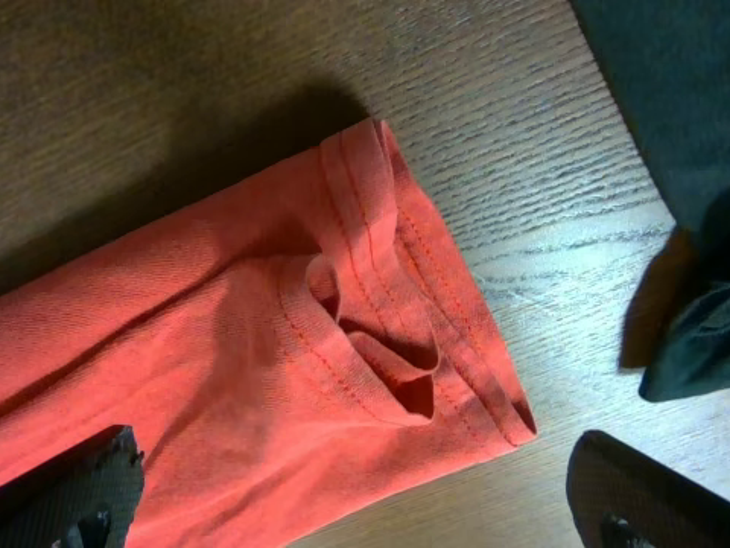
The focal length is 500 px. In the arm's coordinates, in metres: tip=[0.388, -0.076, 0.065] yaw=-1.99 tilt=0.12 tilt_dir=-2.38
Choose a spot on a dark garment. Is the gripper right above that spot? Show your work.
Dark garment: at (726, 69)
Where the gripper would land: (336, 322)
Gap right in the image ~ 0.111 m
Gap up in the image ~ 0.063 m
Image right, in the arm's axes = (cos(yaw), sin(yaw)) = (cos(-1.99), sin(-1.99)) = (-0.407, -0.913)
Image up, in the arm's axes = (-sin(yaw), cos(yaw)) = (0.913, -0.407)
Move = gap right * image right + gap up * image up = 0.111 * (-0.407, -0.913) + 0.063 * (0.913, -0.407) = (0.012, -0.127) m
Goal = tip + move = (0.388, -0.076) + (0.012, -0.127) = (0.400, -0.203) m
Distance to move = sqrt(0.012**2 + (-0.127)**2) = 0.128 m
Lined up (within 0.02 m)? 0.128 >= 0.02, so no
